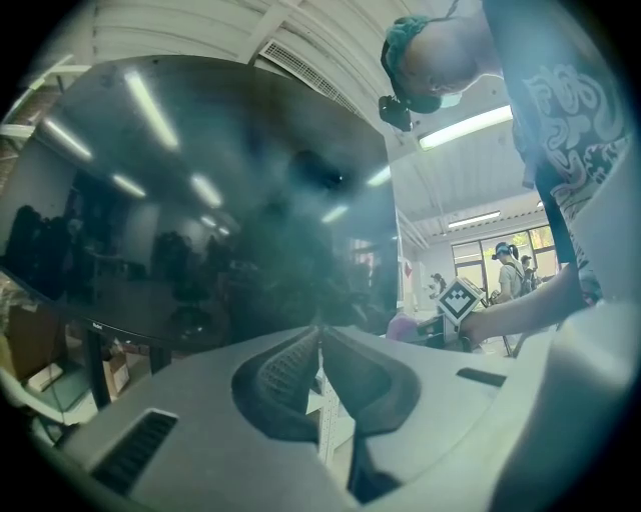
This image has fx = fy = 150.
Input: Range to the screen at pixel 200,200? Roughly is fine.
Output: Somewhere near 20 centimeters.
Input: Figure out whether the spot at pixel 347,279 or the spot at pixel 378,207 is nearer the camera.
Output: The spot at pixel 347,279 is the nearer one.
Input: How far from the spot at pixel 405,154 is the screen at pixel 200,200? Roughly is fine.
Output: Around 237 centimeters.
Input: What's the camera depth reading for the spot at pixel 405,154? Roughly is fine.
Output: Close to 169 centimeters.
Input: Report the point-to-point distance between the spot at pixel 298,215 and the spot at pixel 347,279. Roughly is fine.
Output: Looks like 17 centimeters.
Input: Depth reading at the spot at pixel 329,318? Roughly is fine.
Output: The camera is 29 centimeters from the spot at pixel 329,318.
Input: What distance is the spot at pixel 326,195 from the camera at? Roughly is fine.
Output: I'd say 33 centimeters.
